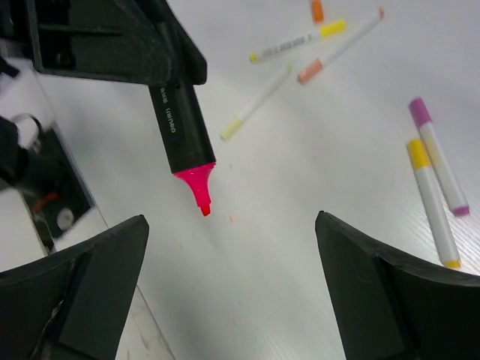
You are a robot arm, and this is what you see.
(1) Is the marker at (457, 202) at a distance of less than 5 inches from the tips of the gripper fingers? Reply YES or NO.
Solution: NO
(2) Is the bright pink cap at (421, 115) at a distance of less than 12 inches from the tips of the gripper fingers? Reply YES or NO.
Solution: YES
